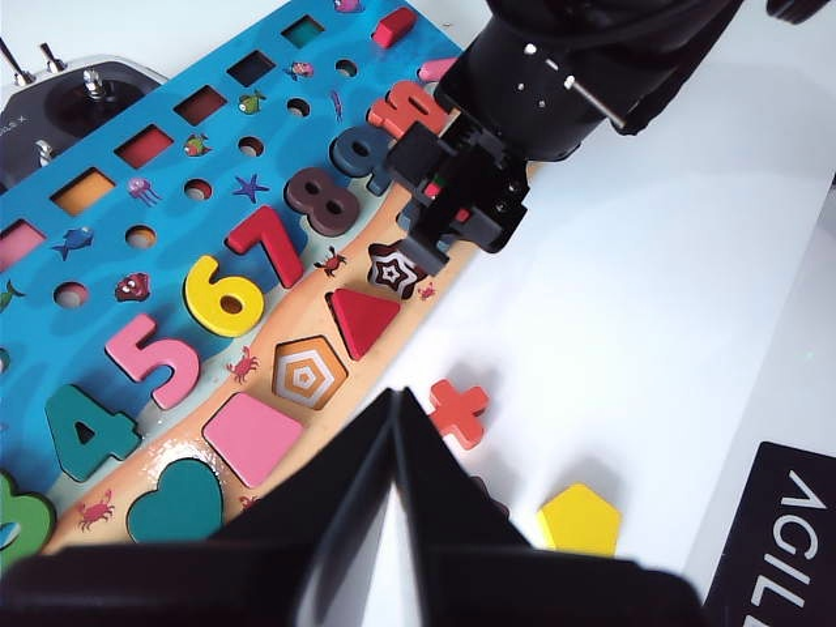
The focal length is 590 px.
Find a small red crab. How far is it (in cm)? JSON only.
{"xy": [248, 365], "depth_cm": 29.1}
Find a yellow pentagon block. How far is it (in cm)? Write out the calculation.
Position in the image: (579, 523)
Edge pixels: (539, 512), (617, 525)
Span in pixels = √((617 - 539)² + (525 - 512)²) = 79 px
True span ≈ 3.7 cm
Distance from the camera = focal length × true span / span in pixels = 590 × 3.7 / 79 = 27.6 cm
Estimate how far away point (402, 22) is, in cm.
39.0
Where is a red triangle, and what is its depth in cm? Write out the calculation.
Position in the image: (363, 316)
Edge pixels: (332, 295), (381, 335)
Span in pixels = √((381 - 332)² + (335 - 295)²) = 63 px
True span ≈ 3.3 cm
Distance from the camera = focal length × true span / span in pixels = 590 × 3.3 / 63 = 30.9 cm
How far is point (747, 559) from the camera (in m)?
0.32
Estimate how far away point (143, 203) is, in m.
0.30
